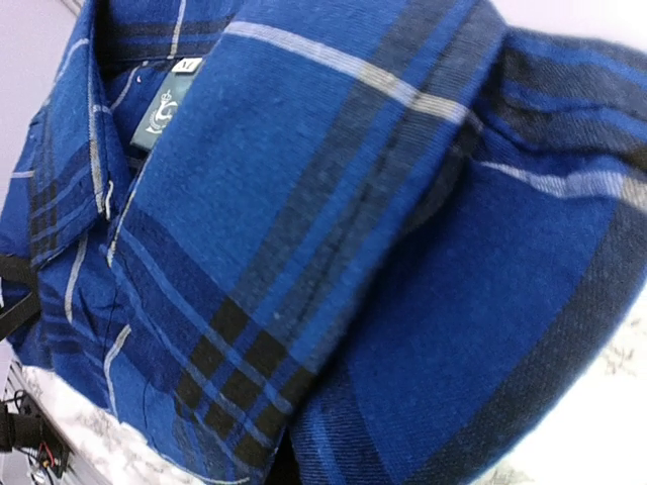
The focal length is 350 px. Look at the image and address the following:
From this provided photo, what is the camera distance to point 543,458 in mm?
204

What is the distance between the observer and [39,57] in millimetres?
495

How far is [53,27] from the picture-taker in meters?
0.498

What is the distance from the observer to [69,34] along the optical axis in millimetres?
538

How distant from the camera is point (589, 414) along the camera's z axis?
0.202 metres

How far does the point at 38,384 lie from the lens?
0.456 metres

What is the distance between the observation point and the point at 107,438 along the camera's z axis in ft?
1.180

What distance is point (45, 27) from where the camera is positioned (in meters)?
0.484

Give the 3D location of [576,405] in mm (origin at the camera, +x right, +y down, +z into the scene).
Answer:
(217, 138, 210)

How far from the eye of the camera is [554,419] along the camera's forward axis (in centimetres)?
21.3

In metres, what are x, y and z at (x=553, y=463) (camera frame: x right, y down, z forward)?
(0.196, 0.183, 0.198)

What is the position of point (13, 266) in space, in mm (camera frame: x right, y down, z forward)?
(-150, 13, 127)
